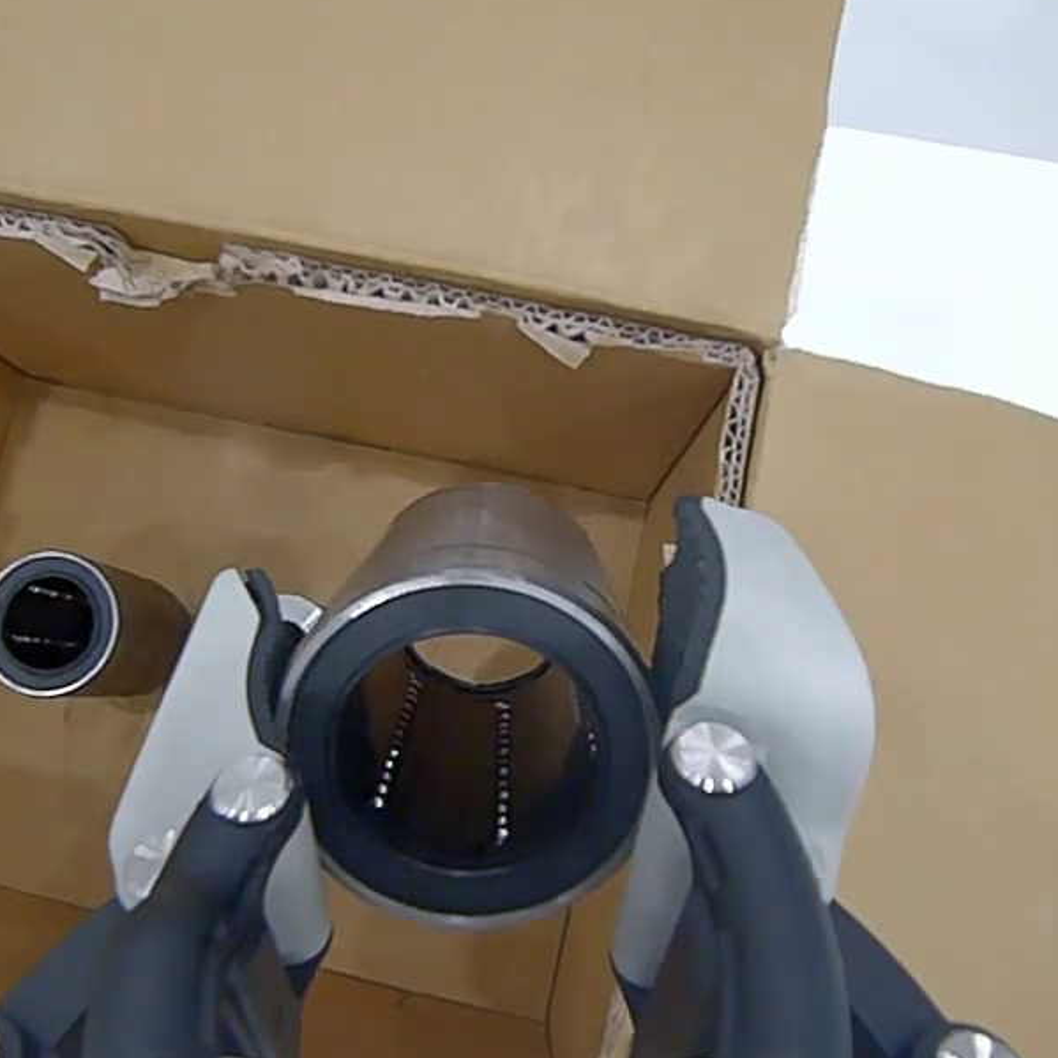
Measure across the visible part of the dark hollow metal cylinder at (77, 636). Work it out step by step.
Physical size ~ 4.8 cm
Edge pixels: (57, 697), (102, 563)
Size in pixels = sqrt((102 - 57)**2 + (697 - 563)**2) = 141 px
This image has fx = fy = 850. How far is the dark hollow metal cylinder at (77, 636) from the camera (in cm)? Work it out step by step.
Distance = focal length * physical size / size in pixels = 850 * 4.8 / 141 = 28.9 cm
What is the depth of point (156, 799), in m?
0.092
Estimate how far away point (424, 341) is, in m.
0.241
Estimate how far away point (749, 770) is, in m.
0.082
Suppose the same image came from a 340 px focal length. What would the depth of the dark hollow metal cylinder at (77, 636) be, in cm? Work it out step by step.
Distance = focal length * physical size / size in pixels = 340 * 4.8 / 141 = 11.6 cm
